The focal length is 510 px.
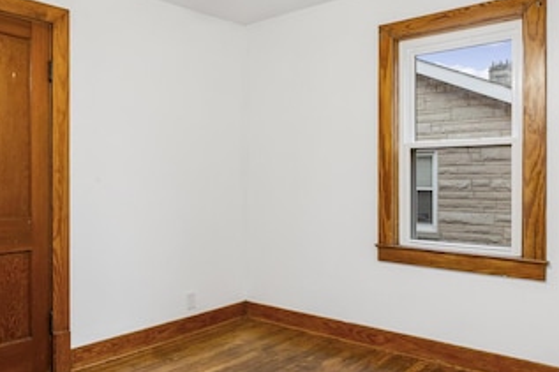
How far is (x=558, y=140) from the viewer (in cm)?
305

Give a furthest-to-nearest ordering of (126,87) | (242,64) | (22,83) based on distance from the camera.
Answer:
(242,64), (126,87), (22,83)

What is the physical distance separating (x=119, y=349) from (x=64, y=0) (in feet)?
7.82

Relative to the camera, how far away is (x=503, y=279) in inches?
128

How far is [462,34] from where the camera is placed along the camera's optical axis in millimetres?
3443

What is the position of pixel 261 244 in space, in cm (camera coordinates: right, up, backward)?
(-17, -51, -447)

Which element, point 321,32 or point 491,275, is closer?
point 491,275

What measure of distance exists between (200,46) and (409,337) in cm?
276

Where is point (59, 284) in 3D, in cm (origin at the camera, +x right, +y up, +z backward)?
(-142, -63, -317)

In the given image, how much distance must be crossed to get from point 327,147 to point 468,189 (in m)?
1.42

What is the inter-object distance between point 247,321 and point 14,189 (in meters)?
2.27

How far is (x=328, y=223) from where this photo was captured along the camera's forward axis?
406cm

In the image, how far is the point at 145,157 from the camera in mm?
3732

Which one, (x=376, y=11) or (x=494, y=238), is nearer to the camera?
(x=376, y=11)

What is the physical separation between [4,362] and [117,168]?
1409mm

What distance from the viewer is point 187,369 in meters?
3.30

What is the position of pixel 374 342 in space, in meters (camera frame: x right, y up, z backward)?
(0.68, -1.15, -3.78)

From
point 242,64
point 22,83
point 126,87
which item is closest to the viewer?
point 22,83

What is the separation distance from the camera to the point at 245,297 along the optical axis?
457cm

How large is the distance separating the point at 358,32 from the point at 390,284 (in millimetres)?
1875

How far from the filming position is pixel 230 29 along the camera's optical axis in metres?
4.44

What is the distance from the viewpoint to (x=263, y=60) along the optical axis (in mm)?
4441

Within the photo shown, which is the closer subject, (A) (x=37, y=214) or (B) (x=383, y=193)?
(A) (x=37, y=214)
